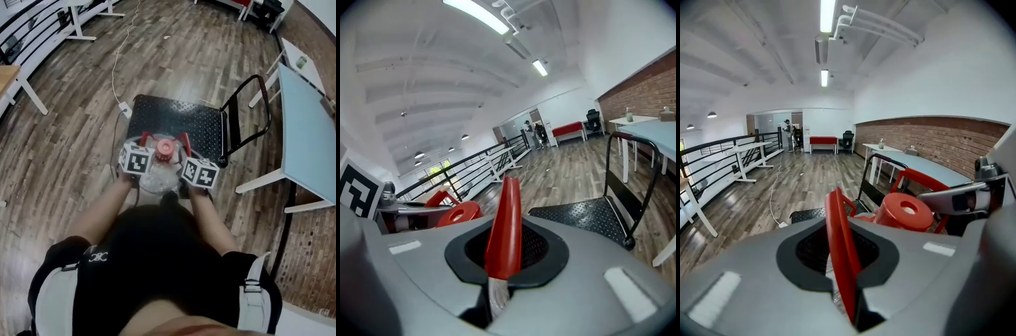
Camera-to-spot at pixel (828,173) range, in meters? A rough figure will do. Just the number. -> 1.5
Estimate, in the real 3D scene, the distance from the spot at pixel (762,105) to the cart deck near (809,214). Measure in meters. A rough figure will do. Just the number. -> 3.7
How far is the cart deck near (809,214) from me, looking through this camera, in meters? A rough figure will do. Just the number. -> 0.6
